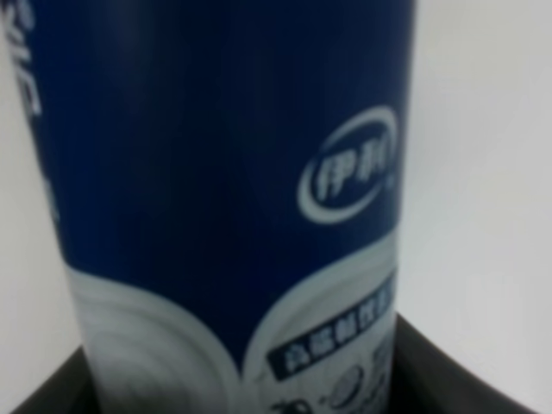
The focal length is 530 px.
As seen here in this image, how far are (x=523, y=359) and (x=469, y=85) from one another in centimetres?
15.9

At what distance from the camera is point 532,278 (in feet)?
1.039

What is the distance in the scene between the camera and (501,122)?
292 mm

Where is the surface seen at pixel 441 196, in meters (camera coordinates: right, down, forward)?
(0.091, -0.012, 0.302)

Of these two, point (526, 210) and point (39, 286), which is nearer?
point (39, 286)

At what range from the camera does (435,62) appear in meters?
0.280

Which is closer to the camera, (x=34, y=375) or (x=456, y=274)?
(x=34, y=375)

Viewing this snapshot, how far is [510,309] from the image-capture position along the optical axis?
1.030ft

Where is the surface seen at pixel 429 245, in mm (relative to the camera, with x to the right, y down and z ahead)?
(85, 16, 305)

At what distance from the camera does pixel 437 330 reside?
305 millimetres

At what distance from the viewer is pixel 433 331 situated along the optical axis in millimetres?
305

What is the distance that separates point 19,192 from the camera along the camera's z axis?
268 mm

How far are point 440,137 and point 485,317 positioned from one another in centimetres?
10.9

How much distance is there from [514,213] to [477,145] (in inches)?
1.87

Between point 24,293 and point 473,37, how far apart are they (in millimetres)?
265

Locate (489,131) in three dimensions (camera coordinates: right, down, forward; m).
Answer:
(0.114, -0.048, 0.293)

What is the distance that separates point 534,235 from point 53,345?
0.893ft

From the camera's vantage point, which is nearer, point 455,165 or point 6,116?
point 6,116

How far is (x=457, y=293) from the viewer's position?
0.310m

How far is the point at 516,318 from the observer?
1.029 feet

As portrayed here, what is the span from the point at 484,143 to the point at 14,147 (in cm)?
24.7
